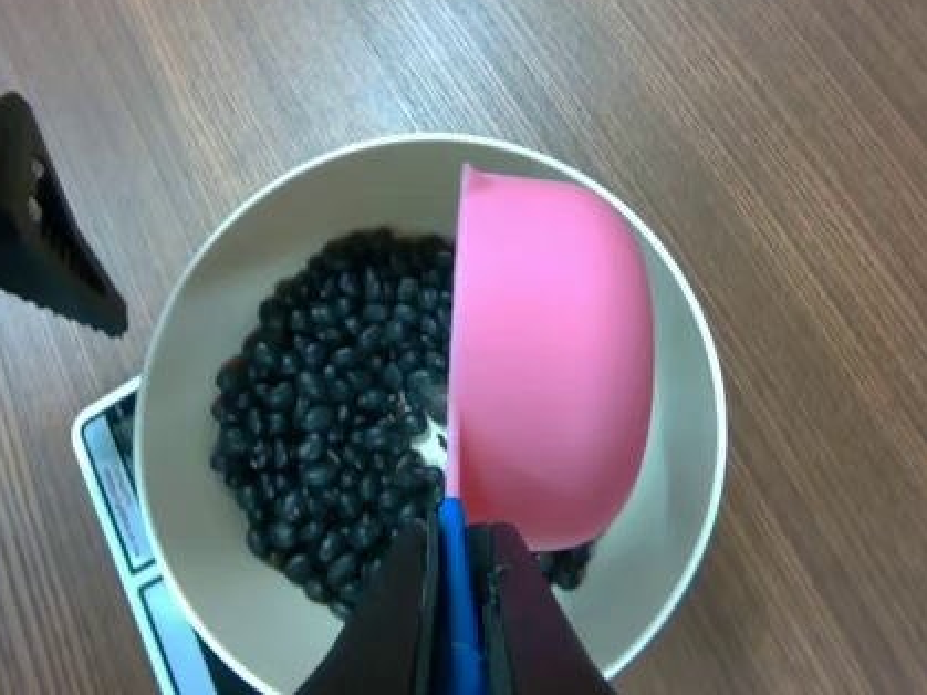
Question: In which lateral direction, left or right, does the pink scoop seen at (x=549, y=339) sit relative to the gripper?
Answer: right

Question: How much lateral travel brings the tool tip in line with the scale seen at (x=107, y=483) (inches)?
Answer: left by 5.9

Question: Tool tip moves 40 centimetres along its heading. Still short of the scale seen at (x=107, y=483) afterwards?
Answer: No

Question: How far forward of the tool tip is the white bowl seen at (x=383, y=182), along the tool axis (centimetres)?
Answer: 15.8

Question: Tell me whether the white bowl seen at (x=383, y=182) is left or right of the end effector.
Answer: left

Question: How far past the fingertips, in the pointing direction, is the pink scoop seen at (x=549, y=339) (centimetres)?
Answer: 3.6

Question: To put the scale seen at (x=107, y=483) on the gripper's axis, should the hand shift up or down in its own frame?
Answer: down

